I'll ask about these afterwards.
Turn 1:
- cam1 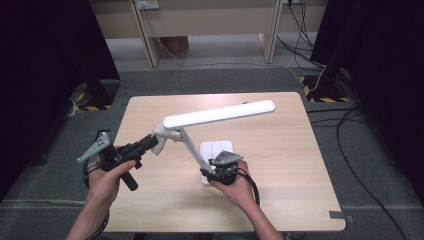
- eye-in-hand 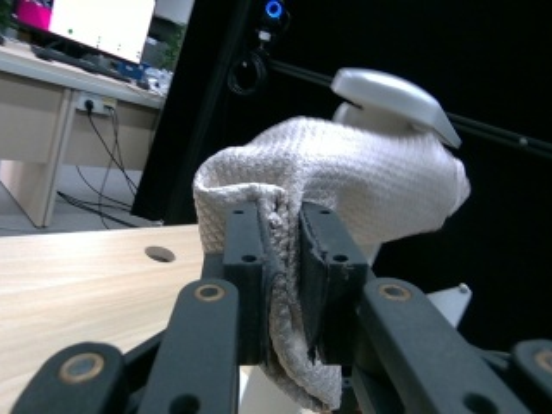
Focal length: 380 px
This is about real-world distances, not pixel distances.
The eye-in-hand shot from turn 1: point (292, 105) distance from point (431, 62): 0.50m.
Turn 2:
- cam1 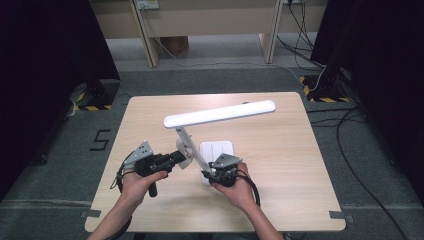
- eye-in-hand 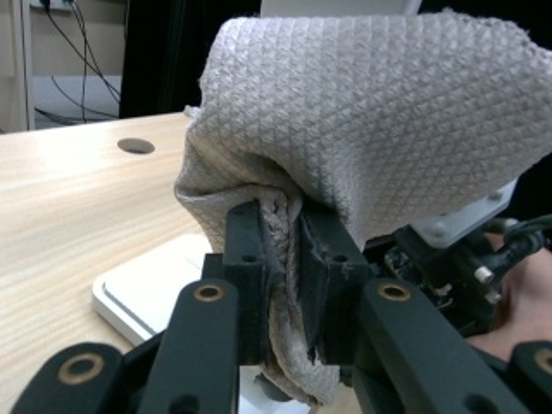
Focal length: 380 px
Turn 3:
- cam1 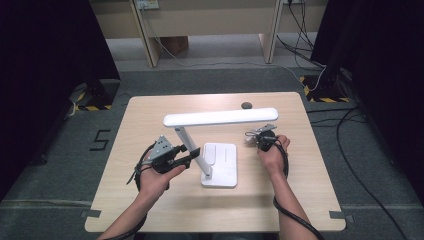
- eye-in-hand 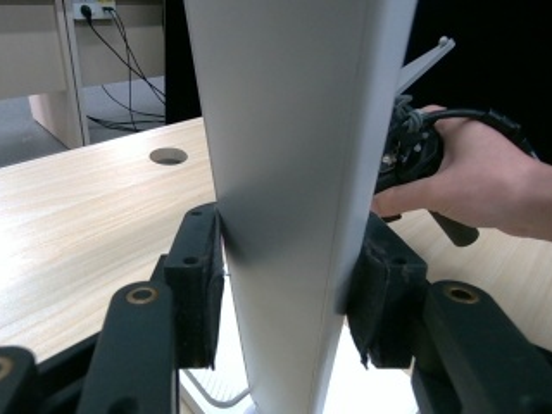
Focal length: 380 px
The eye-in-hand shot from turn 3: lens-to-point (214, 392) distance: 0.22m.
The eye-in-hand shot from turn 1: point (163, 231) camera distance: 0.67m.
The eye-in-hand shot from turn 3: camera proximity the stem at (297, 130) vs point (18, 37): The stem at (297, 130).
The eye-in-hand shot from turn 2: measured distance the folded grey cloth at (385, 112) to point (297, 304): 0.05m.
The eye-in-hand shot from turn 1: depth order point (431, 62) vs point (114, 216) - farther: Point (114, 216).
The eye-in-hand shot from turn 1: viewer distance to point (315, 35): 1.42m.
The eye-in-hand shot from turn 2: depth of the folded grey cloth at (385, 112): 0.09m.
